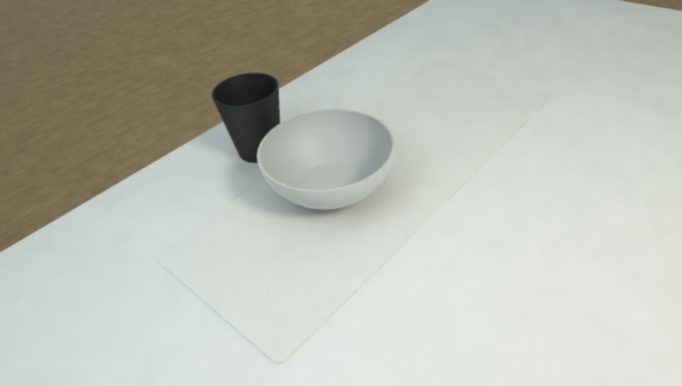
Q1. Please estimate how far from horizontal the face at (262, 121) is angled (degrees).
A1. 82

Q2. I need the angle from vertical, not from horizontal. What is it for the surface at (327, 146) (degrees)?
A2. 43

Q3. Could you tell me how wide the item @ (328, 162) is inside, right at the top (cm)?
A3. 16.3

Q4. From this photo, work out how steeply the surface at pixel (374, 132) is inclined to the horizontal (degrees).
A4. 71

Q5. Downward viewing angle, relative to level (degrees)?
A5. 41

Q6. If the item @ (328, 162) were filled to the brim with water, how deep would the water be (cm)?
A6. 6.1

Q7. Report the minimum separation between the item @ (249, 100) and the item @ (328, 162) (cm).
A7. 1.7

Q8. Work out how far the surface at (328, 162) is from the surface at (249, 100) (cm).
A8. 15.1

